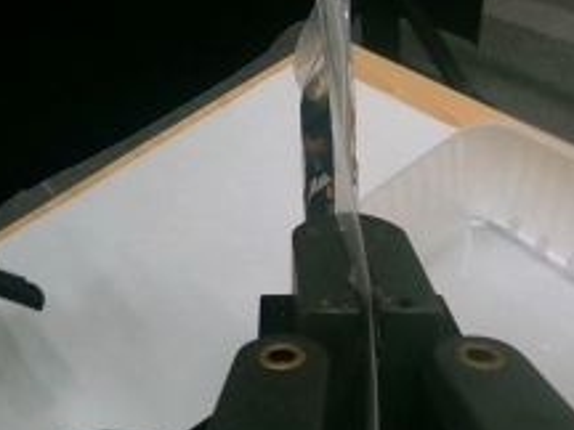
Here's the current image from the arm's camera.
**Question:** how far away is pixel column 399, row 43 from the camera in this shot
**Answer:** The camera is 165.8 cm from pixel column 399, row 43.

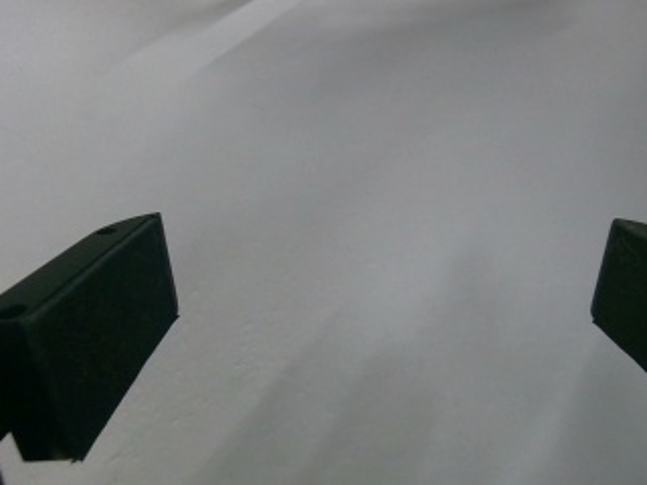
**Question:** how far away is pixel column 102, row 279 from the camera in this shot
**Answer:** The camera is 7.3 cm from pixel column 102, row 279.

